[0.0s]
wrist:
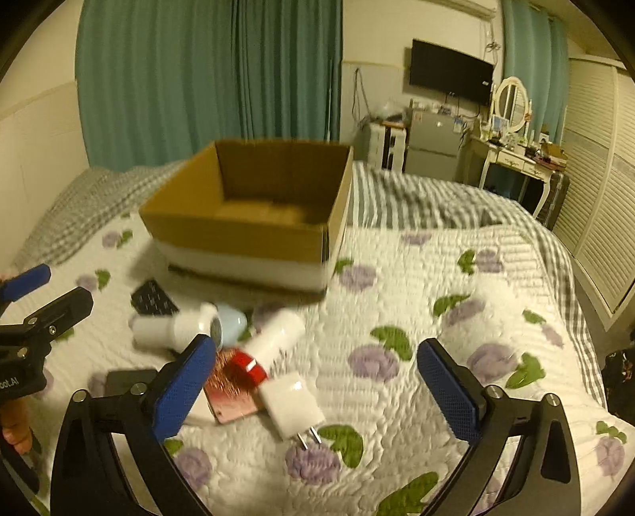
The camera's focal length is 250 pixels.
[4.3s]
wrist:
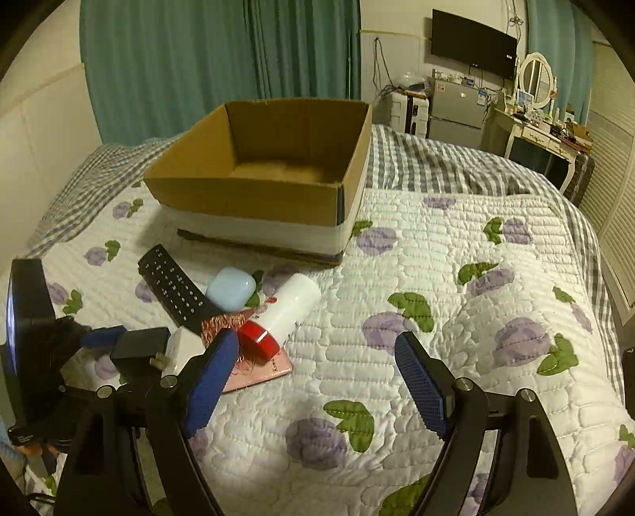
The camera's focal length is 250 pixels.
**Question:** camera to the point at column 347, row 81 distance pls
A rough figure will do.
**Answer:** Looks like 172 cm.

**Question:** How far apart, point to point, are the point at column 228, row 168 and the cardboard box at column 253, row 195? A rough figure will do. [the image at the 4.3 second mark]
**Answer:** Close to 21 cm.

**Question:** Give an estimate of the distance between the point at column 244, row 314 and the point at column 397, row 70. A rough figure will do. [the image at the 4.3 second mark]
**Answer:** I'd say 214 cm.

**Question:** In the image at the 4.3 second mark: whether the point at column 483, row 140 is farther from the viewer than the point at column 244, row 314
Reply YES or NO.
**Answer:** YES

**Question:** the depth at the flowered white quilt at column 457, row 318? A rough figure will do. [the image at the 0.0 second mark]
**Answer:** Its depth is about 22 cm.

